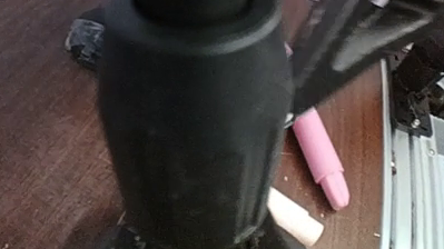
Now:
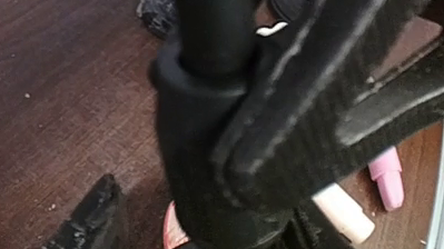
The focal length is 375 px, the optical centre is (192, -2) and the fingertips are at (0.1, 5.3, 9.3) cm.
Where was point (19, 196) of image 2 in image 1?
out of view
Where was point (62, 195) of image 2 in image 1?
[14, 233]
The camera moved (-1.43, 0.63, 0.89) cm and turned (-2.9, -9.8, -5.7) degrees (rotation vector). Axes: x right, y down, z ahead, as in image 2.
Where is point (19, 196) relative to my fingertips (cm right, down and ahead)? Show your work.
Match in image 1: out of view, so can't triangulate
Depth ~ 25.2 cm
Right of the camera ~ -14.0 cm
Down from the camera ~ 15.9 cm
From the fingertips = (right, down, depth) - fingertips = (-14.0, 15.9, 25.2) - (0.1, 5.3, 9.3) = (-14.1, 10.6, 15.9) cm
If I closed now, would that point be between the fingertips? no
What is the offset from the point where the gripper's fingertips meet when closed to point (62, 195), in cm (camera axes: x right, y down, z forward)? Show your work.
Match in image 1: (14, 233)
Lens distortion: too large to triangulate
Depth ~ 26.3 cm
Right of the camera ~ -10.5 cm
Down from the camera ~ 15.9 cm
From the fingertips = (right, down, depth) - fingertips = (-10.5, 15.9, 26.3) - (0.1, 5.3, 9.3) = (-10.6, 10.6, 17.0) cm
If I closed now, would that point be between the fingertips? no
